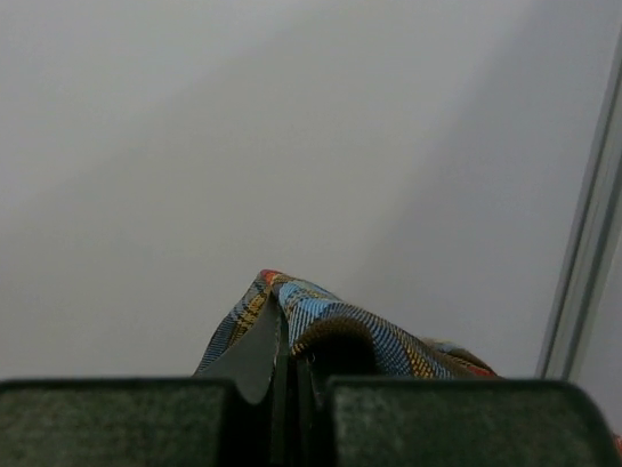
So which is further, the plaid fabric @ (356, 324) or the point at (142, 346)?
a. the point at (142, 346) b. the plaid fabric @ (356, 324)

a.

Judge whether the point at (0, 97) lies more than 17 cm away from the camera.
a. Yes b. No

a.

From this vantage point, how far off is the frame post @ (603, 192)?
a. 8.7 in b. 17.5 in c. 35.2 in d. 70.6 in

b.

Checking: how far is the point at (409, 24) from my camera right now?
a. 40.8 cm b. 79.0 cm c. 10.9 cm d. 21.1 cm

a.

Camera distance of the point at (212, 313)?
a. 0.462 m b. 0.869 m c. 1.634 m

a.

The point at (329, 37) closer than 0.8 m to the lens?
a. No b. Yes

b.

